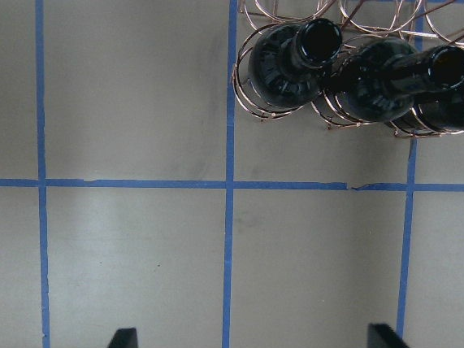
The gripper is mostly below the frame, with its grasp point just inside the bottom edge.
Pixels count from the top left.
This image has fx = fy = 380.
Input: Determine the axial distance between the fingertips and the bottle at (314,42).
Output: 0.083 metres.
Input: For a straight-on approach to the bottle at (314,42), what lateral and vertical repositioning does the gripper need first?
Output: Right 0.045 metres; up 0.145 metres.
